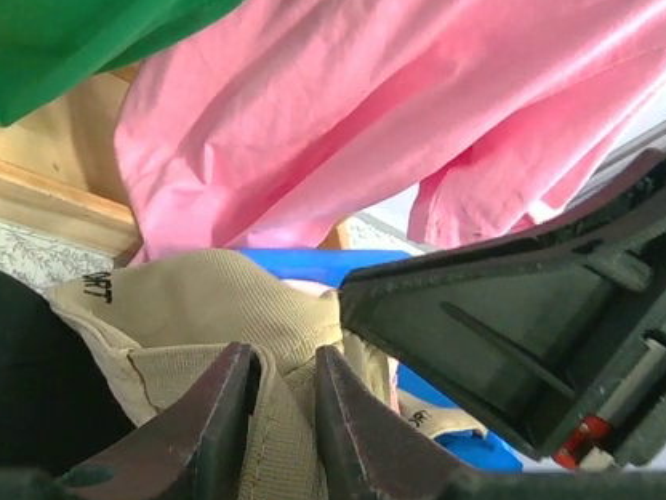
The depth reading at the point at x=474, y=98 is 42 cm.
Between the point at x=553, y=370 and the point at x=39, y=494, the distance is 18 cm.
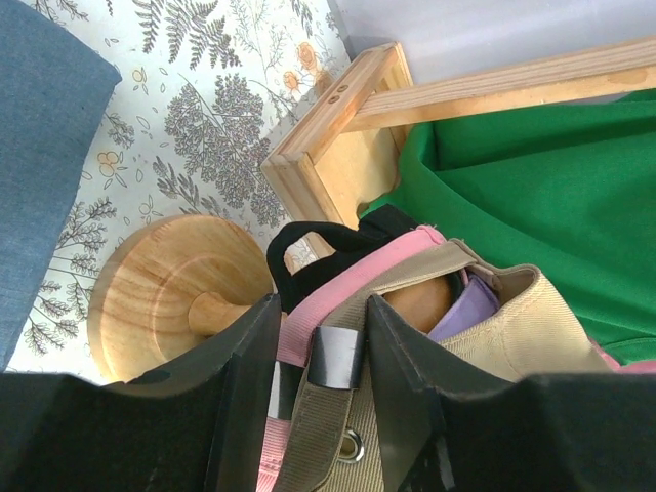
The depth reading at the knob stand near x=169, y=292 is 28 cm.
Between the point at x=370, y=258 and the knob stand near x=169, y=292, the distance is 18 cm.
